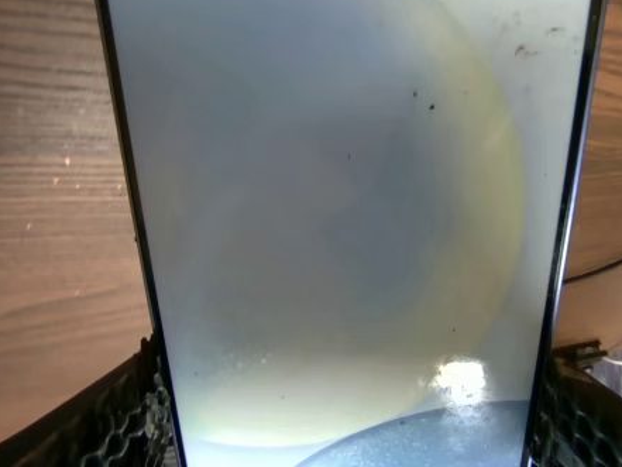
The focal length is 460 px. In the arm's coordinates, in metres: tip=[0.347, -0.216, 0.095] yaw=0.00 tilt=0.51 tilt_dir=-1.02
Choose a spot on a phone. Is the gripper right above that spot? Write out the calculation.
Phone: pixel (351, 93)
Spot straight below the gripper: (353, 376)
Offset right in the image ≈ 0.006 m
Offset up in the image ≈ 0.052 m
Image right, in the arm's axes = (cos(yaw), sin(yaw)) = (cos(0.00), sin(0.00)) = (1.000, 0.000)
Image up, in the arm's axes = (-sin(yaw), cos(yaw)) = (0.000, 1.000)
Move = offset right × image right + offset up × image up = 0.006 × (1.000, 0.000) + 0.052 × (0.000, 1.000) = (0.006, 0.052) m
Goal = tip + move = (0.347, -0.216) + (0.006, 0.052) = (0.353, -0.164) m
Distance to move = √(0.006² + 0.052²) = 0.052 m
Lined up (within 0.02 m)? 0.052 ≥ 0.02, so no
